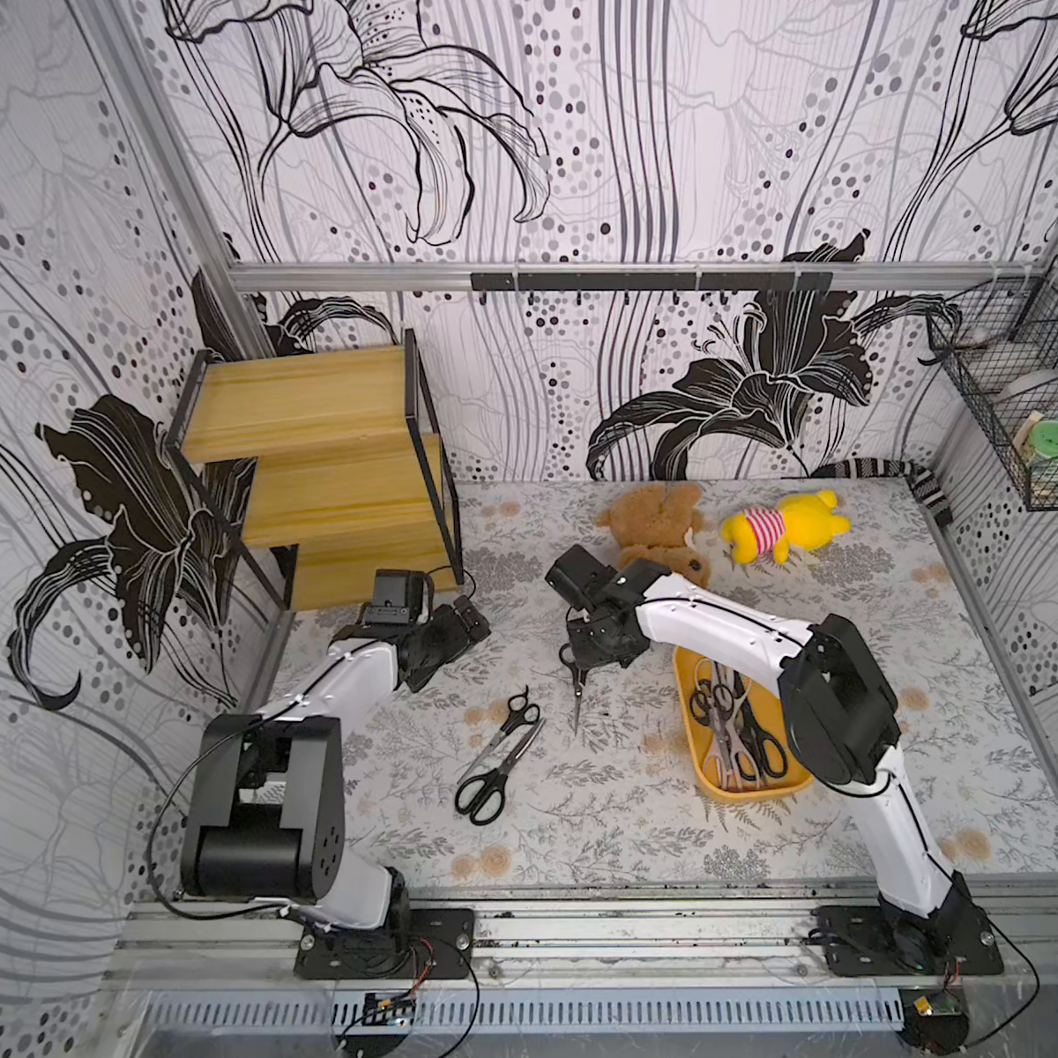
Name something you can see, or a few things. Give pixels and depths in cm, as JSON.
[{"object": "yellow plush toy", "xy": [777, 537], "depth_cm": 108.4}, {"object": "wooden shelf black frame", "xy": [351, 501], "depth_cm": 103.1}]
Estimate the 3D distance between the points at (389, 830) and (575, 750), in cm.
26.4
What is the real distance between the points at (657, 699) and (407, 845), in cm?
39.1
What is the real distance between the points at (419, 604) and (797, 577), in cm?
64.1
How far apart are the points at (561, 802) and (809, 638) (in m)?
0.455
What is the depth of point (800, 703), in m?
0.529
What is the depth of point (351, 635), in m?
0.674
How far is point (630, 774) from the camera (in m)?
0.884
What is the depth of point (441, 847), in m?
0.827
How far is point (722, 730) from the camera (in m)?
0.893
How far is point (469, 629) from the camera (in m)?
0.862
